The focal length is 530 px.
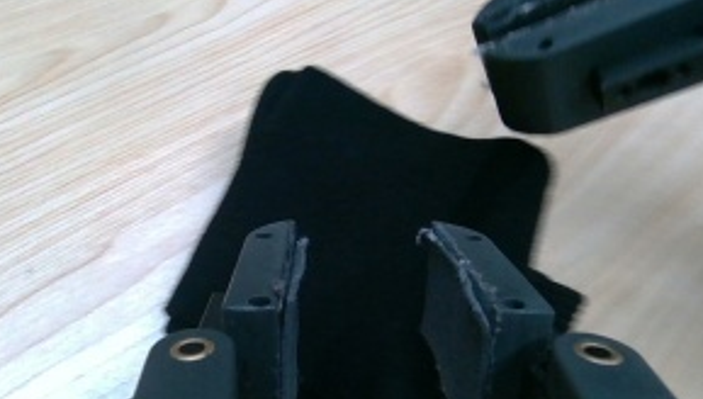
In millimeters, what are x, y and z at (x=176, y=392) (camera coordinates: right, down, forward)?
(-21, 23, 59)

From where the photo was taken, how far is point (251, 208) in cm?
17.5

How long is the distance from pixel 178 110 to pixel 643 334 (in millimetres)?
183

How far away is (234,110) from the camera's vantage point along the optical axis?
0.21 meters

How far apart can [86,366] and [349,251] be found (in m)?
0.09

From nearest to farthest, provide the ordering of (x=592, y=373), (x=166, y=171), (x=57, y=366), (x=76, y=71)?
(x=592, y=373) < (x=57, y=366) < (x=166, y=171) < (x=76, y=71)

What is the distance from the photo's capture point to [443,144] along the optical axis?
0.21 metres

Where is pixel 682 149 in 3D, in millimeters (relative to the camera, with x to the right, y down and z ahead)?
(148, -22, 251)

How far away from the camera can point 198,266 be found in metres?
0.16

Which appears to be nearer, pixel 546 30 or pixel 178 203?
pixel 546 30

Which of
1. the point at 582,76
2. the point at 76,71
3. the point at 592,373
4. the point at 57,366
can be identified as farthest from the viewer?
the point at 76,71

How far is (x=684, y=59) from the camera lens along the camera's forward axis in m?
0.10

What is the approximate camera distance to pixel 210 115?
20.3 cm

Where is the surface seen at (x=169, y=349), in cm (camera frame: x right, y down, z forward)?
(-2.4, 2.0, 6.7)

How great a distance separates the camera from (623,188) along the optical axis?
0.739ft

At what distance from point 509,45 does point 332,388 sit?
86 millimetres

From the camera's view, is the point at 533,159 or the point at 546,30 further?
the point at 533,159

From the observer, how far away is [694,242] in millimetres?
213

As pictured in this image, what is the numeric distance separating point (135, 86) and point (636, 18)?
0.563 ft

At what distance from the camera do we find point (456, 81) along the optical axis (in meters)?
0.25

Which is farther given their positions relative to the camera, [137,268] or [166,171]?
[166,171]

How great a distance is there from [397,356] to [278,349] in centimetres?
7.1

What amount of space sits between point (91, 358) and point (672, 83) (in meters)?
0.15
